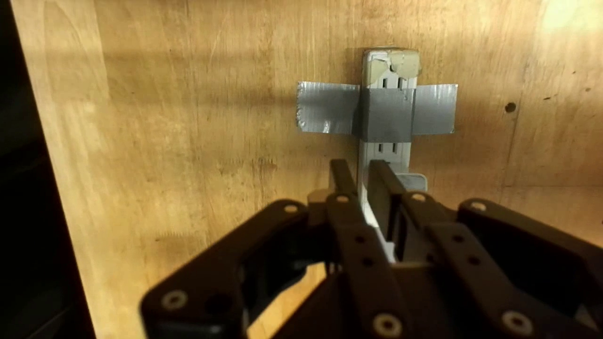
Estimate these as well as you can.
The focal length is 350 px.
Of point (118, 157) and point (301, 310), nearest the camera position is point (301, 310).
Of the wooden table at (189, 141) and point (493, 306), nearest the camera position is point (493, 306).
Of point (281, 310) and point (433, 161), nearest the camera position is point (433, 161).
